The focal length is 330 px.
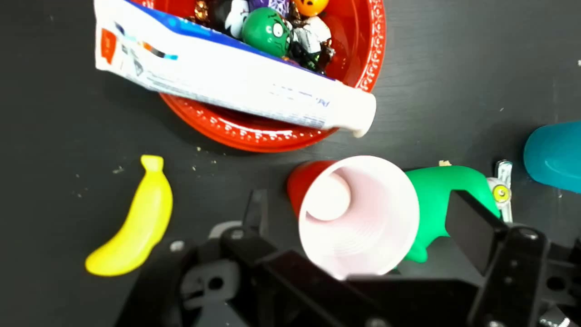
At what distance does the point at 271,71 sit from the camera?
205 millimetres

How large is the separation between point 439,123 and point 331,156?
115 mm

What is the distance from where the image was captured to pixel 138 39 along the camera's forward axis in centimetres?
19.2

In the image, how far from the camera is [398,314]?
7.9cm

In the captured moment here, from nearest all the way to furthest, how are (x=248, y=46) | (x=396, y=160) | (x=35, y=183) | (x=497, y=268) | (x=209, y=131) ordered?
(x=497, y=268), (x=248, y=46), (x=209, y=131), (x=35, y=183), (x=396, y=160)

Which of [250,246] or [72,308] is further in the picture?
[72,308]

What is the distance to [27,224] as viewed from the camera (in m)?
0.25

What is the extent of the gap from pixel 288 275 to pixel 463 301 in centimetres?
4.6

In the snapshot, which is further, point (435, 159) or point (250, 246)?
point (435, 159)

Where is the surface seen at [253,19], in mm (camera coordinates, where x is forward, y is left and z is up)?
(223, 27, 97)

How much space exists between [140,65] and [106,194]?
0.12 m

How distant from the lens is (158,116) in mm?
267

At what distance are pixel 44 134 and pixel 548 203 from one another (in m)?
0.48

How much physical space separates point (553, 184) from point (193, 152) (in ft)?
1.15

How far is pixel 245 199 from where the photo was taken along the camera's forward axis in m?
0.29

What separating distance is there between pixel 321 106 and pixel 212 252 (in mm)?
127

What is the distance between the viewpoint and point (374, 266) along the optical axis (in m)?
0.21

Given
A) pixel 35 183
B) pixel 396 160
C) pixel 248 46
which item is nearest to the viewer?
pixel 248 46

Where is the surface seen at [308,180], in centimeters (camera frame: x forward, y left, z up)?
(22.1, -1.0, -1.1)

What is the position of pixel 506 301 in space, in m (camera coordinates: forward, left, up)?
(0.076, -0.049, -0.031)

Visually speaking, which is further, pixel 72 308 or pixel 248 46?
pixel 72 308

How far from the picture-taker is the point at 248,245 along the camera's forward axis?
0.11 meters

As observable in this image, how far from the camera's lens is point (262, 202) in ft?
0.47
